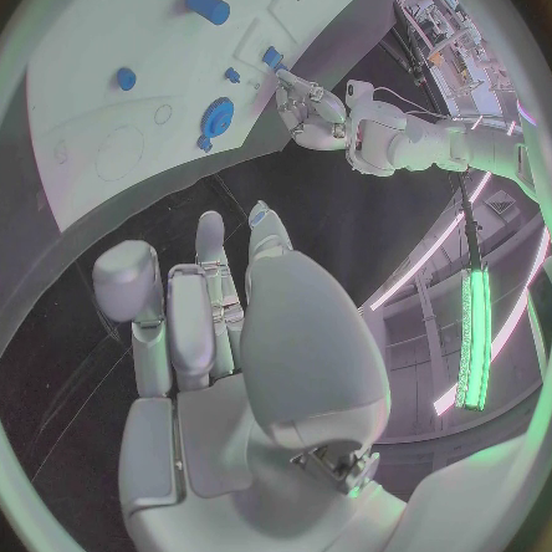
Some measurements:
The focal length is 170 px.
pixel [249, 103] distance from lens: 25.3 centimetres
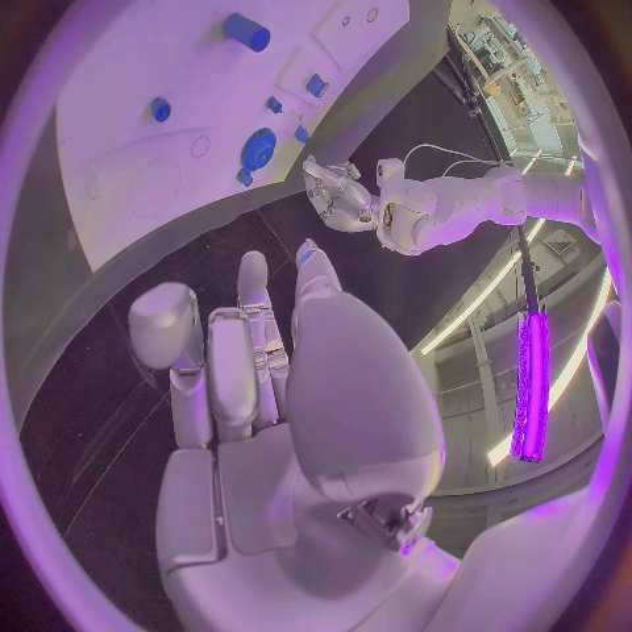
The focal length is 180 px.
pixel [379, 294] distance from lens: 105.4 centimetres
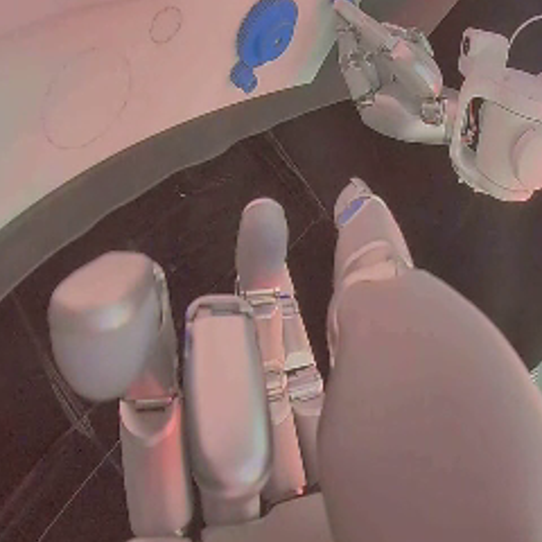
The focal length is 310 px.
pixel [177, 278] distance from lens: 77.5 centimetres
